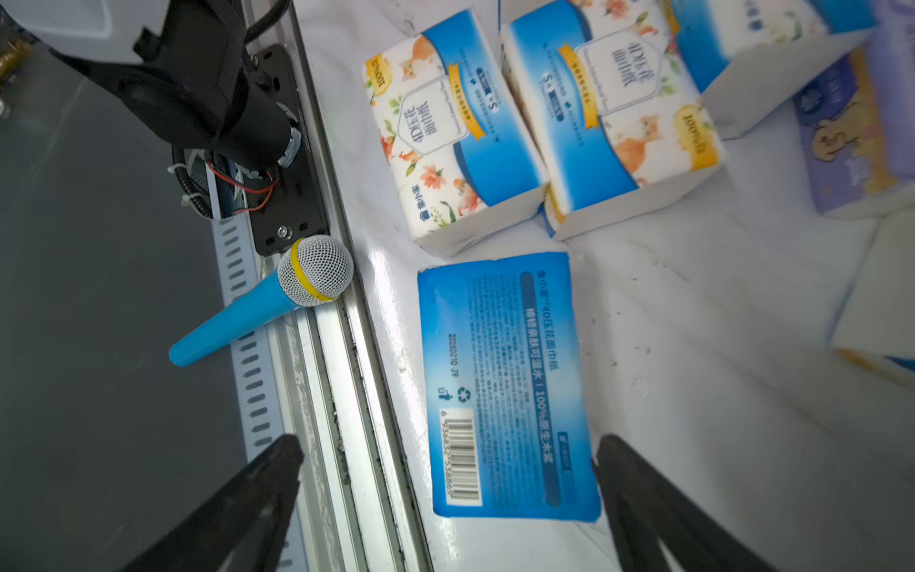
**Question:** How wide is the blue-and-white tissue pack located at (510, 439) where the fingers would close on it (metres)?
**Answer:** 0.085 metres

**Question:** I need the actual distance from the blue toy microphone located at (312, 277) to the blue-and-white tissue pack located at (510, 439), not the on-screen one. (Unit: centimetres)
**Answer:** 16.8 centimetres

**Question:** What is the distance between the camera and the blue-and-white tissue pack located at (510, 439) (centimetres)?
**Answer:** 16.8 centimetres

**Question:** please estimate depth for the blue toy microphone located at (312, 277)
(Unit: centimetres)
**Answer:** 23.6 centimetres

